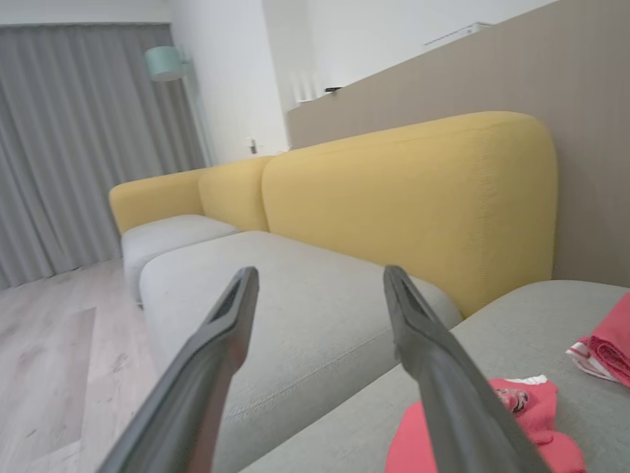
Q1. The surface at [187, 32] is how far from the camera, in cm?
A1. It's roughly 272.8 centimetres from the lens.

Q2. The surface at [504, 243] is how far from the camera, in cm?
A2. It's roughly 64.8 centimetres from the lens.

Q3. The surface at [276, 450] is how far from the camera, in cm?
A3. It's roughly 33.4 centimetres from the lens.

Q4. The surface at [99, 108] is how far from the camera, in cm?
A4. It's roughly 284.7 centimetres from the lens.

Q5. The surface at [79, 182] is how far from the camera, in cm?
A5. It's roughly 282.3 centimetres from the lens.

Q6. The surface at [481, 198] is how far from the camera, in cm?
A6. It's roughly 62.8 centimetres from the lens.

